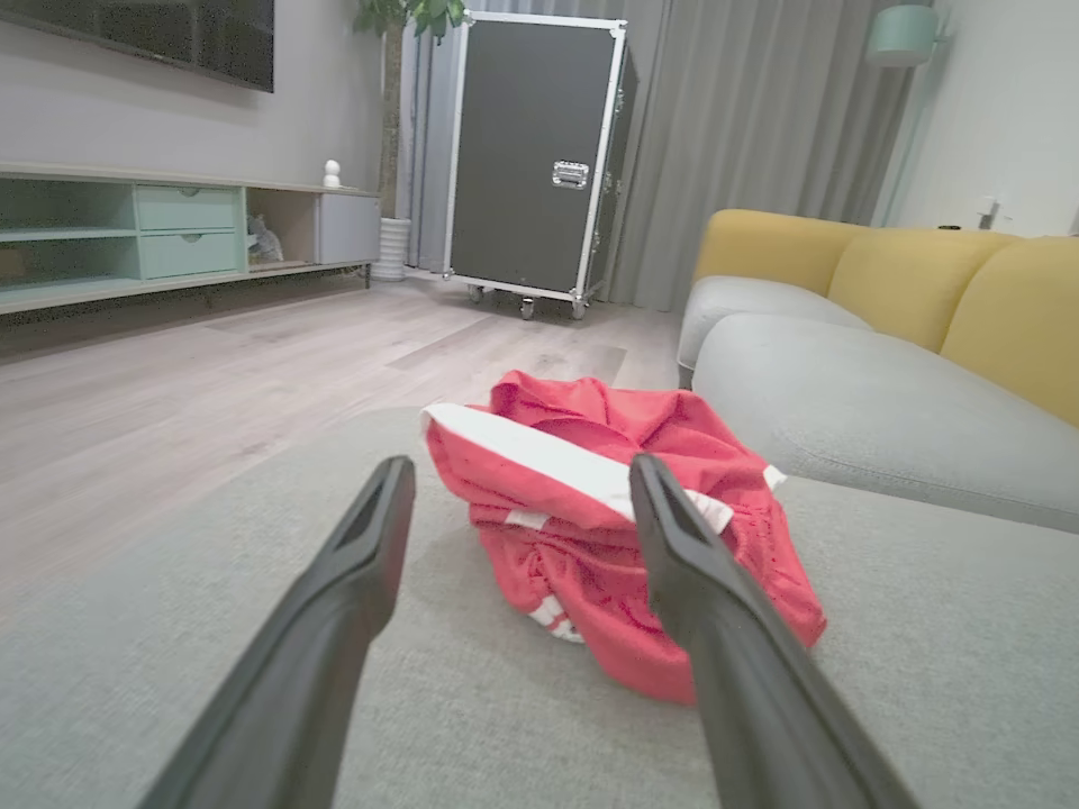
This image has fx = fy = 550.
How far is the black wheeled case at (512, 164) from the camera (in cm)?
253.8
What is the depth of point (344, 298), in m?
2.663
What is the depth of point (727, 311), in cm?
170.3
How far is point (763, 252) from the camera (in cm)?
258.8
